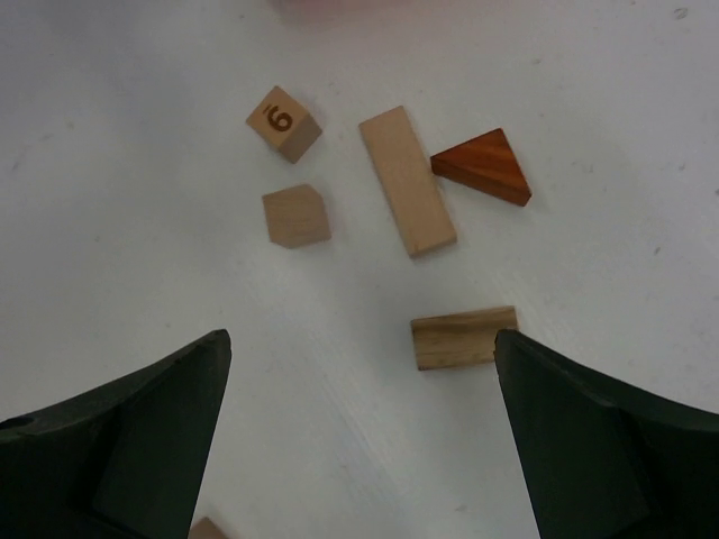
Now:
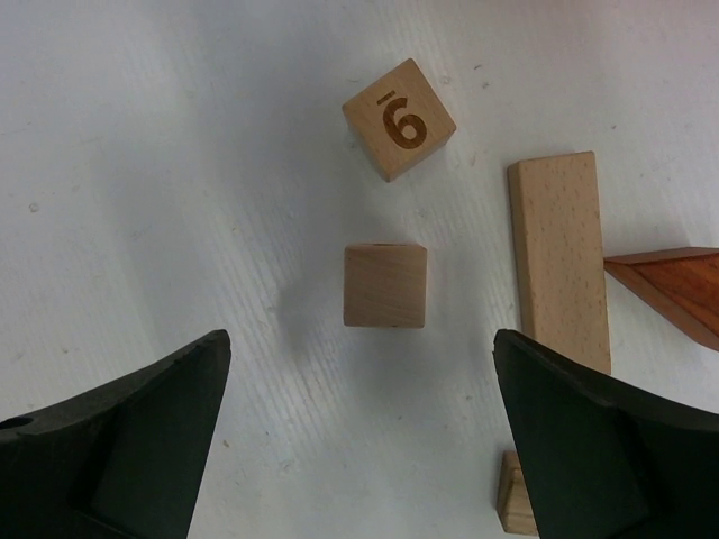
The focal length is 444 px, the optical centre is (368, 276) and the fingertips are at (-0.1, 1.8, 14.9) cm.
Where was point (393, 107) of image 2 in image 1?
[272, 112]
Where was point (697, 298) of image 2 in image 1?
[480, 164]
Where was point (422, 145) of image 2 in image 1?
[291, 127]
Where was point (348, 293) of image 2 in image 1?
[270, 223]
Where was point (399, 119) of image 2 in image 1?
[276, 117]
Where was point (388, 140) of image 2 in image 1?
[273, 130]
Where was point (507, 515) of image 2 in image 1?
[416, 353]
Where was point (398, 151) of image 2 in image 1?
[279, 134]
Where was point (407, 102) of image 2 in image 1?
[278, 107]
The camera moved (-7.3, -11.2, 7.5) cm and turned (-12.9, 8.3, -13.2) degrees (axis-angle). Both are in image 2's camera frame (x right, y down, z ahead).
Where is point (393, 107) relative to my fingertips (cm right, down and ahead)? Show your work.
In image 1: (272, 112)
Lens distortion: small
Without the rotation = (272, 112) rotated by (12.9, -8.3, 13.2) degrees = (246, -53)
Disparity in y = -53 - 107 = -160 px
Pixels from centre = -53 - 276 = -329 px
Depth = (focal length * move down - pixels from centre * move ahead) / disparity = (444 * (-11.2) - (-329) * 7.5) / (-160) = (-4972.8 - (-2467.5)) / (-160) = -2505.3 / (-160) = 15.7 cm
Right of the camera = (x - centre x) * depth / focal length = (393 - 368) * 15.7 / 444 = 0.9 cm
Down from the camera = (y - centre y) * depth / focal length = (107 - 276) * 15.7 / 444 = -6.0 cm
Offset = (right, down, depth) - fingertips = (0.9, -6.0, 15.7) - (-0.1, 1.8, 14.9) = (1.0, -7.8, 0.8) cm
Would the fingertips close on that exact spot? no
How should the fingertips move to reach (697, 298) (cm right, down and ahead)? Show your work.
In image 1: (480, 164)
Lens distortion: small
Without the rotation = (480, 164) rotated by (12.9, -8.3, 13.2) degrees = (455, 79)
Disparity in x = 455 - 697 = -242 px
Pixels from centre = 455 - 368 = 87 px
Depth = (focal length * move right - pixels from centre * move ahead) / disparity = (444 * (-7.3) - 87 * 7.5) / (-242) = (-3241.2 - 652.5) / (-242) = -3893.7 / (-242) = 16.1 cm
Right of the camera ~ 12.1 cm
Down from the camera ~ 0.8 cm
Offset = (right, down, depth) - fingertips = (12.1, 0.8, 16.1) - (-0.1, 1.8, 14.9) = (12.2, -1.0, 1.2) cm
Would the fingertips close on that exact spot? no
